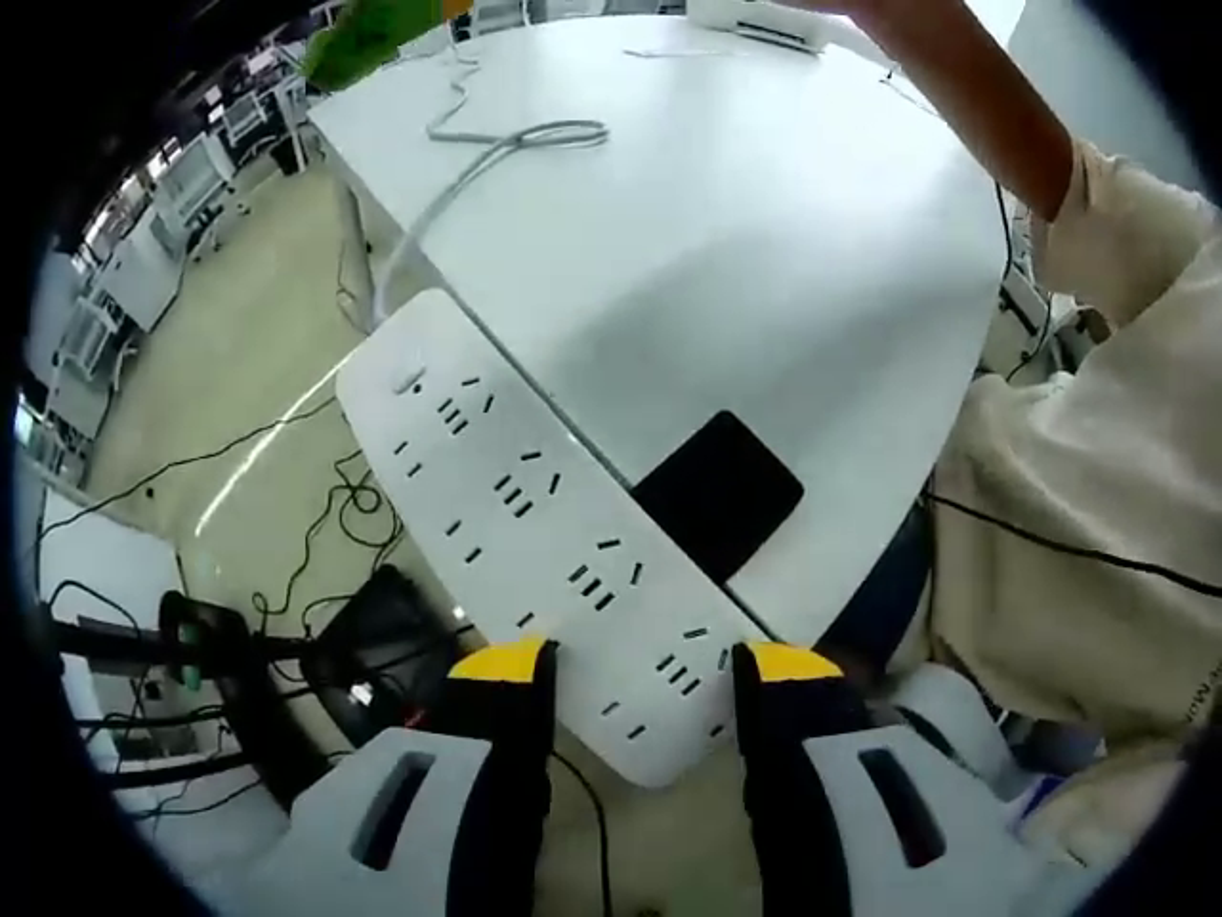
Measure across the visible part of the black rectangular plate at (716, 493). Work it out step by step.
Actual size ≈ 5.0 cm
Edge pixels: (676, 449), (767, 540)
Size in pixels = √((767 - 676)² + (540 - 449)²) = 129 px
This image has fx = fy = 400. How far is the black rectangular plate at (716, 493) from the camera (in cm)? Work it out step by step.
Depth = focal length × actual size / size in pixels = 400 × 5.0 / 129 = 15.5 cm
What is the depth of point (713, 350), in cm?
17.7
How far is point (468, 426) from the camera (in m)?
0.14
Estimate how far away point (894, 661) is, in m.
0.29
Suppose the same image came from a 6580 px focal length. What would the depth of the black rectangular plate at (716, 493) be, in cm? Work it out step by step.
Depth = focal length × actual size / size in pixels = 6580 × 5.0 / 129 = 255.0 cm
